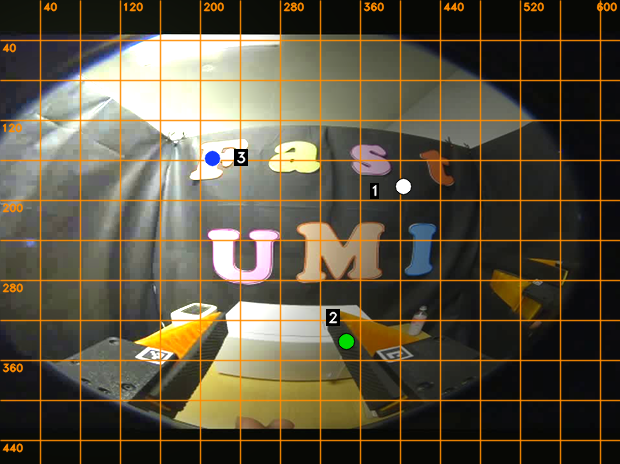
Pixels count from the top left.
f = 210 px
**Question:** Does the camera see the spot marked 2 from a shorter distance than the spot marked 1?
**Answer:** Yes

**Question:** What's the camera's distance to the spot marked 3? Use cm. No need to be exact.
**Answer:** 67 cm

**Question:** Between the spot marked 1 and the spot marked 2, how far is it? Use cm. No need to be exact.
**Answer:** 74 cm

